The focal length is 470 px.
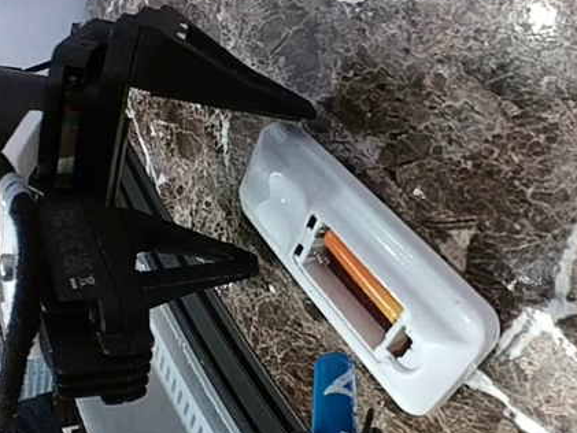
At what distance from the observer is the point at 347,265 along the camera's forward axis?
16.7 centimetres

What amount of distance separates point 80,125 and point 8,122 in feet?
0.10

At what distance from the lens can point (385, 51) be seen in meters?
0.17

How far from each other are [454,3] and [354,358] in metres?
0.14

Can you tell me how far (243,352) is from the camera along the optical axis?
0.26m

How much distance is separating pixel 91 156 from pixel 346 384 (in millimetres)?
113

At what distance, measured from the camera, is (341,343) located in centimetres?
19.4

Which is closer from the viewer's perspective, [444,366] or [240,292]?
[444,366]

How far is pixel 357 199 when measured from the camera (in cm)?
16.5

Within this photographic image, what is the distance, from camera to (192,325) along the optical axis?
1.014 ft

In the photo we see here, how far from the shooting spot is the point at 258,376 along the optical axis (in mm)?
246

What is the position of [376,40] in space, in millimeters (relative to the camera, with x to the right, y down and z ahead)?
(33, -69, 172)

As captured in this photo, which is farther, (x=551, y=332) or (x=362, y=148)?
(x=362, y=148)

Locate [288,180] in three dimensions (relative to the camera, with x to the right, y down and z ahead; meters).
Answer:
(0.000, -0.014, 0.185)

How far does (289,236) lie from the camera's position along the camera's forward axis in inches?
7.27

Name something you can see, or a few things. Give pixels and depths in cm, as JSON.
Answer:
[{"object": "blue battery", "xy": [335, 422], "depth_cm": 9.3}]

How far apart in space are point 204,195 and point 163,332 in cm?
12.0

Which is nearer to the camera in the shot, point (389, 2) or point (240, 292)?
point (389, 2)
